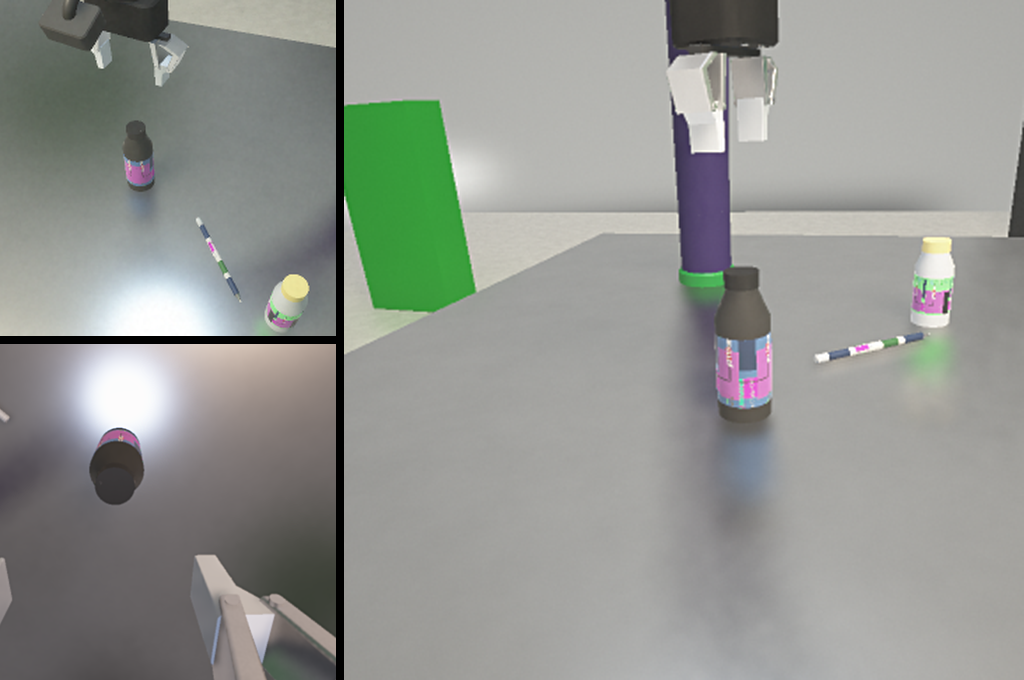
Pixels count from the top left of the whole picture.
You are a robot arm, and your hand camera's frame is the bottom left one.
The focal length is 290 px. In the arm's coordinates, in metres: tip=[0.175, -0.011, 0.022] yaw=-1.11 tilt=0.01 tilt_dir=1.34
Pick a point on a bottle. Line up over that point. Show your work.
Bottle: pixel (116, 472)
Where the gripper would land: (112, 493)
Error right in the picture ≈ 0.003 m
Error up in the picture ≈ 0.017 m
Picture right, in the arm's axes = (cos(yaw), sin(yaw)) = (cos(-1.11), sin(-1.11)) = (0.445, -0.896)
Picture up, in the arm's axes = (-sin(yaw), cos(yaw)) = (0.896, 0.445)
Move = error right × picture right + error up × picture up = 0.003 × (0.445, -0.896) + 0.017 × (0.896, 0.445) = (0.017, 0.005) m
Goal = tip + move = (0.175, -0.011) + (0.017, 0.005) = (0.192, -0.006) m
Length of the move = √(0.017² + 0.005²) = 0.018 m
Already lined up (within 0.02 m)? 0.018 < 0.02, so yes
